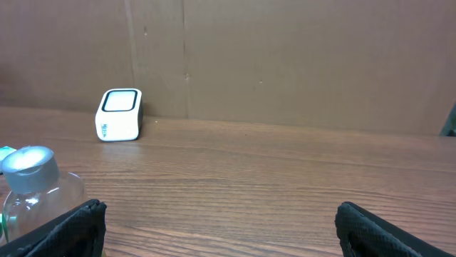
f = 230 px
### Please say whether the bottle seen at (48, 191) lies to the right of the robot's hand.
No.

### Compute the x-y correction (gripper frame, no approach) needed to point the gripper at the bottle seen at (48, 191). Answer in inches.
Go 5.5 inches left and 1.9 inches down.

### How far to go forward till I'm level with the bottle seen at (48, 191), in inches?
About 2.7 inches along the axis.

